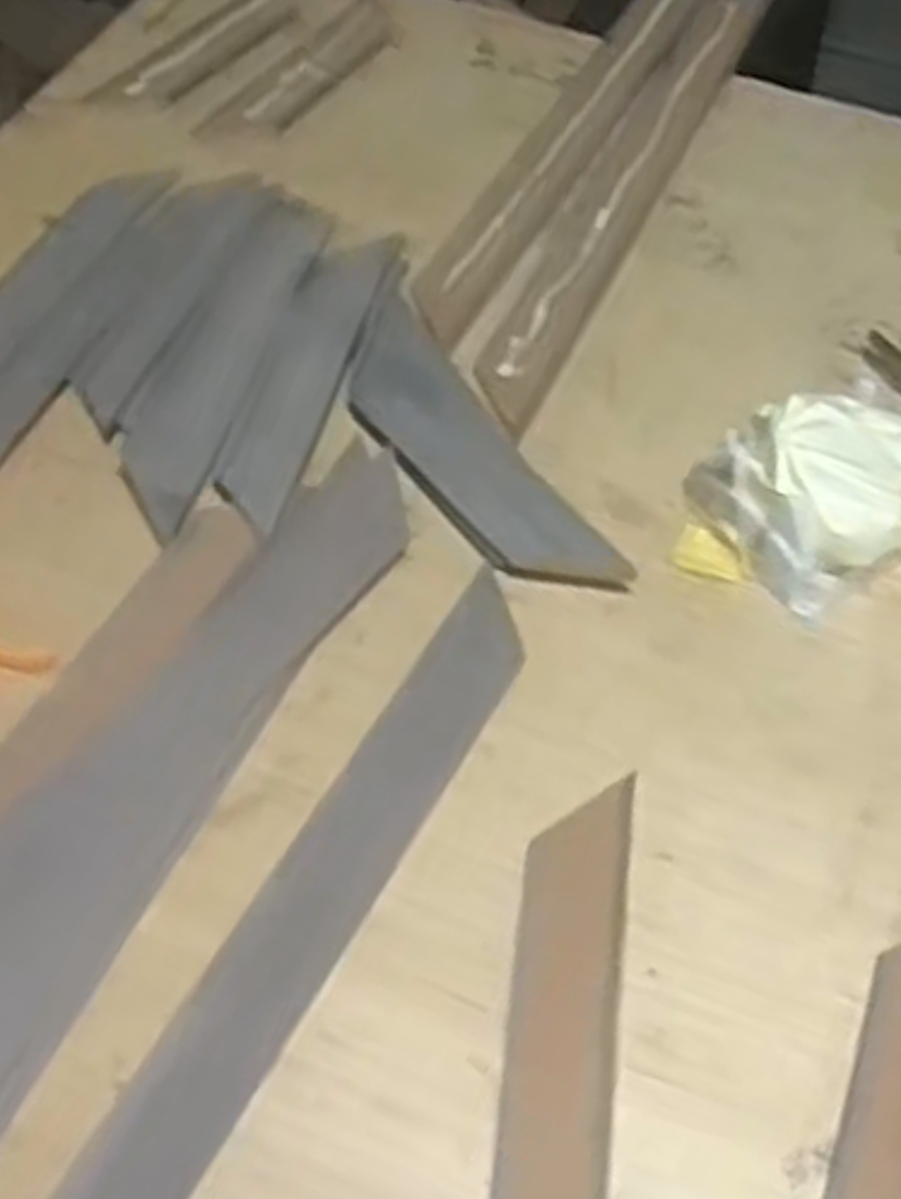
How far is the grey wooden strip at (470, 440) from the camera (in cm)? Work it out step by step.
Opposite edges: (377, 302), (621, 591)
Physical size ≈ 20.1 cm
Apparent size = √((621 − 377)² + (591 − 302)²) = 378 px
Focal length ≈ 1570 px
Depth = focal length × physical size / apparent size = 1570 × 20.1 / 378 = 83.5 cm
